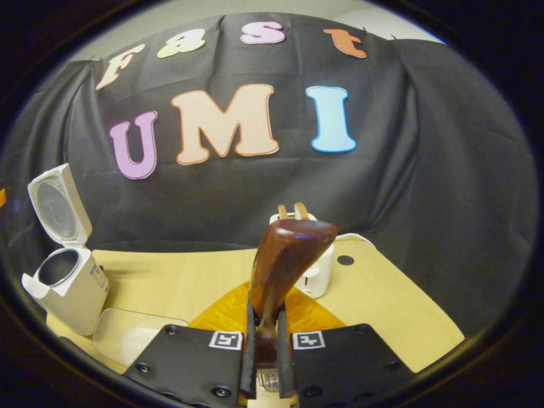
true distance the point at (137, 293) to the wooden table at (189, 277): 17.8 cm.
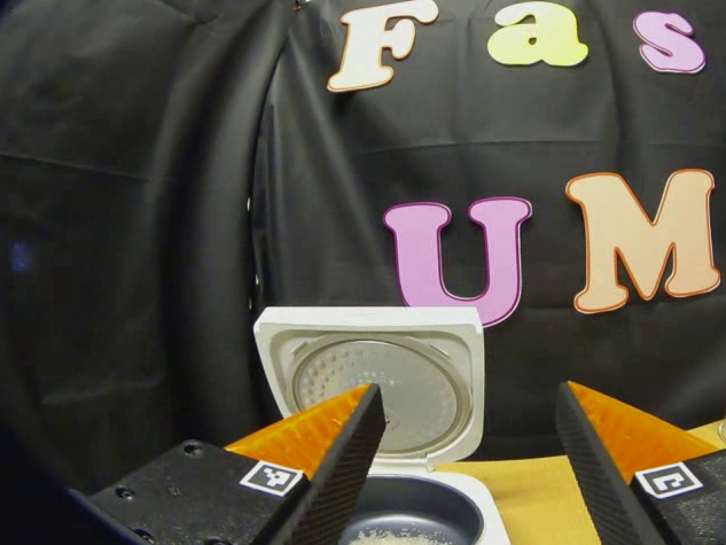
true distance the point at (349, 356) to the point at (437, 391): 10.0 cm.
